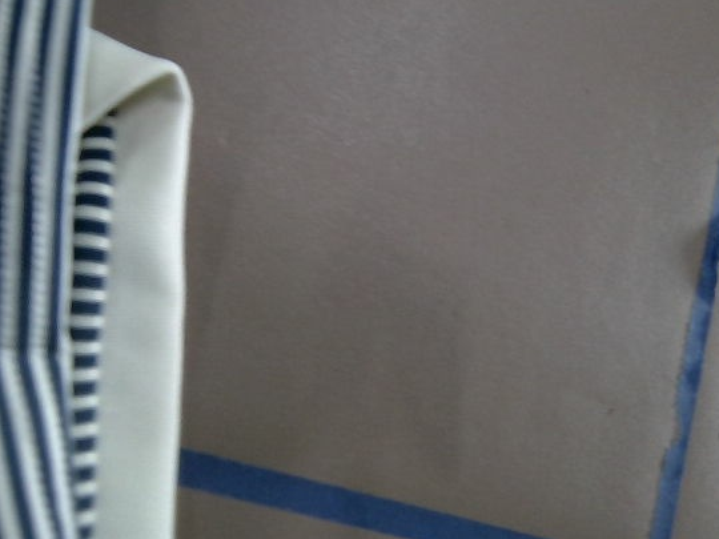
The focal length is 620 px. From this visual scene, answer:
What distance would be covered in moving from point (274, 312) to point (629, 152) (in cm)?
15.1

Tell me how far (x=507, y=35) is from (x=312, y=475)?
0.17m

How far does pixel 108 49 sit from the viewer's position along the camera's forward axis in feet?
0.49

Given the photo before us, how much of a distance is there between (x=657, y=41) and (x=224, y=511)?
0.24m

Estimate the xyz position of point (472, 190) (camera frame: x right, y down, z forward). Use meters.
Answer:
(0.038, -0.027, 0.210)

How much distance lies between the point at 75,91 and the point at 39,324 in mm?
54

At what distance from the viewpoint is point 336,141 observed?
0.633 ft

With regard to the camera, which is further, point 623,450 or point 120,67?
point 623,450

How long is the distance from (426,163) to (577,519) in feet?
0.43

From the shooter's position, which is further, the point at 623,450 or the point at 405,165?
the point at 623,450

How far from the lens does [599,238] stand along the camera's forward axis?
0.23m

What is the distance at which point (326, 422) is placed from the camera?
7.22 inches

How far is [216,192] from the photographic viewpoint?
0.18 meters

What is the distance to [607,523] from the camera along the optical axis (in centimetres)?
21.7

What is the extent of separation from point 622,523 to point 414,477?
0.277ft

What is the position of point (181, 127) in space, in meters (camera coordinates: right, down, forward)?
(-0.047, -0.037, 0.161)

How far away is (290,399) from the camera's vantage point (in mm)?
180

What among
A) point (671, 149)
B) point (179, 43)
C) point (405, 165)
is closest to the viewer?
point (179, 43)

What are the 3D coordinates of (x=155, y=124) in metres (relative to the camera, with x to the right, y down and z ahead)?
(-0.053, -0.037, 0.158)

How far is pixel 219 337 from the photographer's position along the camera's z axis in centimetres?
17.4

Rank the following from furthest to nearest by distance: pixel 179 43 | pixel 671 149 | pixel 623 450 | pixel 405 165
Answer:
1. pixel 671 149
2. pixel 623 450
3. pixel 405 165
4. pixel 179 43

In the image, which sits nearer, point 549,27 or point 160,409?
point 160,409

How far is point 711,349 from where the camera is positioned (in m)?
0.24
